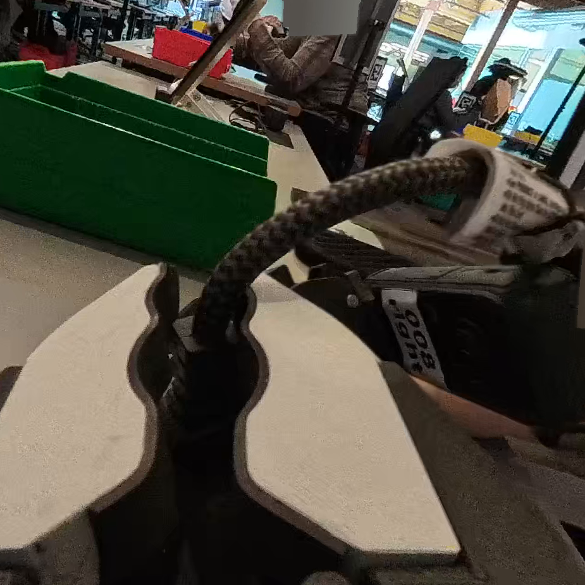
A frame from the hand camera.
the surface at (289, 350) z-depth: 98 mm
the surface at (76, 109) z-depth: 566 mm
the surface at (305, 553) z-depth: 67 mm
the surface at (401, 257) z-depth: 742 mm
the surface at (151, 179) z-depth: 416 mm
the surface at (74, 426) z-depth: 75 mm
